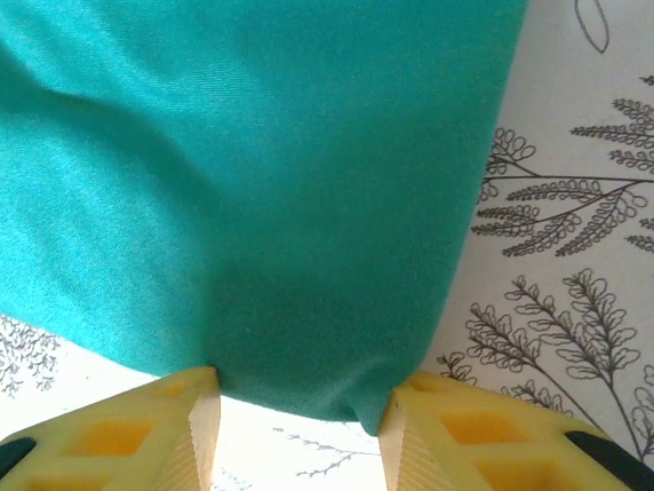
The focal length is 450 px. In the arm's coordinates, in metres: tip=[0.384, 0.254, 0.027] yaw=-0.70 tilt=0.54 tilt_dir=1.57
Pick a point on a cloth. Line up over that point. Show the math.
Cloth: pixel (202, 152)
Where the gripper would land: (306, 375)
Error right in the image ≈ -0.025 m
Error up in the image ≈ 0.050 m
Image right, in the arm's axes = (cos(yaw), sin(yaw)) = (cos(-0.70), sin(-0.70)) = (0.765, -0.644)
Image up, in the arm's axes = (-sin(yaw), cos(yaw)) = (0.644, 0.765)
Move = error right × image right + error up × image up = -0.025 × (0.765, -0.644) + 0.050 × (0.644, 0.765) = (0.013, 0.054) m
Goal = tip + move = (0.384, 0.254) + (0.013, 0.054) = (0.397, 0.308) m
Length of the move = √(0.013² + 0.054²) = 0.056 m
Already lined up (within 0.02 m)? 0.056 ≥ 0.02, so no
